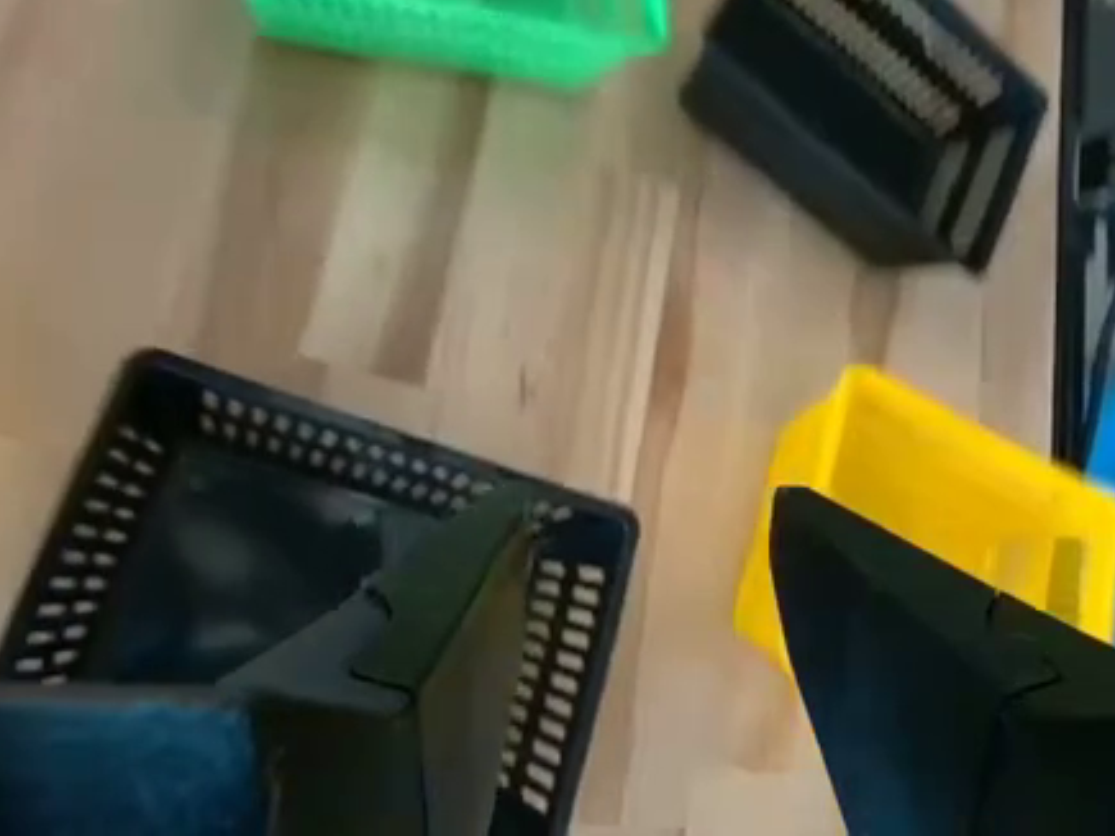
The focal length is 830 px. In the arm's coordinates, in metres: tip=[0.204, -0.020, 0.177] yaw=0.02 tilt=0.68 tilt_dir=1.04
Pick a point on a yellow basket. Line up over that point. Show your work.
Yellow basket: pixel (1003, 514)
Where the gripper would land: (403, 550)
Offset right in the image ≈ 0.246 m
Offset up in the image ≈ 0.016 m
Image right, in the arm's axes = (cos(yaw), sin(yaw)) = (cos(0.02), sin(0.02)) = (1.000, 0.020)
Image up, in the arm's axes = (-sin(yaw), cos(yaw)) = (-0.020, 1.000)
Move = offset right · image right + offset up · image up = 0.246 · (1.000, 0.020) + 0.016 · (-0.020, 1.000) = (0.246, 0.021) m
Target = tip + move = (0.204, -0.020) + (0.246, 0.021) = (0.450, 0.001) m
Length of the move = √(0.246² + 0.021²) = 0.247 m
Lined up before moving (within 0.02 m)? 0.247 ≥ 0.02, so no
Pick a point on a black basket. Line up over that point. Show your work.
Black basket: pixel (854, 88)
Where the gripper would land: (403, 550)
Offset right in the image ≈ 0.209 m
Offset up in the image ≈ 0.225 m
Image right, in the arm's axes = (cos(yaw), sin(yaw)) = (cos(0.02), sin(0.02)) = (1.000, 0.020)
Image up, in the arm's axes = (-sin(yaw), cos(yaw)) = (-0.020, 1.000)
Move = offset right · image right + offset up · image up = 0.209 · (1.000, 0.020) + 0.225 · (-0.020, 1.000) = (0.204, 0.229) m
Target = tip + move = (0.204, -0.020) + (0.204, 0.229) = (0.408, 0.209) m
Length of the move = √(0.204² + 0.229²) = 0.307 m
Lined up before moving (within 0.02 m)? 0.307 ≥ 0.02, so no
